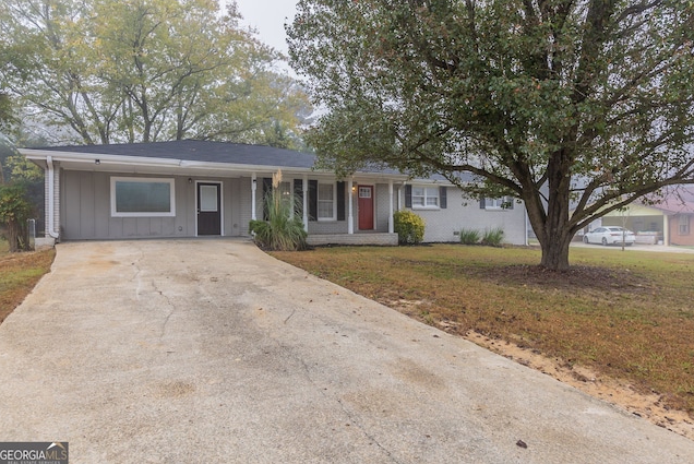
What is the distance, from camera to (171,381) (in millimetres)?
2801

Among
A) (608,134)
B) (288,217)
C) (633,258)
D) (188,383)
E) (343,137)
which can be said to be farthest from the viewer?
(633,258)

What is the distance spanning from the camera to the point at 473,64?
6.17 m

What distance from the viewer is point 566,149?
22.5 ft

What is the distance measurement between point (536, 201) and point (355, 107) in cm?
426

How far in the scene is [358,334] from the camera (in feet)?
13.2

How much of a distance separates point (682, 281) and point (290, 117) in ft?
65.1

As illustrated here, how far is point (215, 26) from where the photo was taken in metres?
20.7

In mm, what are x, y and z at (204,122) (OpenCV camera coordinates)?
(-8340, -6401, 23007)

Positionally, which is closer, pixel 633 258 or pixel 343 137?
pixel 343 137

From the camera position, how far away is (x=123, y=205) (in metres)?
11.6

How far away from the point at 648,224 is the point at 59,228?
123 ft

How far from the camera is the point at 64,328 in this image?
12.7 feet

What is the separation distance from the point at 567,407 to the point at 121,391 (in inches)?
119

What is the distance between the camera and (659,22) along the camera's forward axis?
5.69m

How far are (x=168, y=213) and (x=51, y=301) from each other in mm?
7779

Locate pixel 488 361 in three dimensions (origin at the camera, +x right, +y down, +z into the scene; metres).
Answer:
(1.24, 1.14, 3.43)

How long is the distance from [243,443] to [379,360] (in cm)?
150

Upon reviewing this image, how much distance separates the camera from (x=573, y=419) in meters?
2.51

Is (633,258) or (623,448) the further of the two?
(633,258)

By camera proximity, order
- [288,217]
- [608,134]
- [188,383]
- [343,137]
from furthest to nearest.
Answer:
1. [288,217]
2. [343,137]
3. [608,134]
4. [188,383]

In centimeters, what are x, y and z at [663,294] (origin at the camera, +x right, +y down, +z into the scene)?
(527, 103, 651)
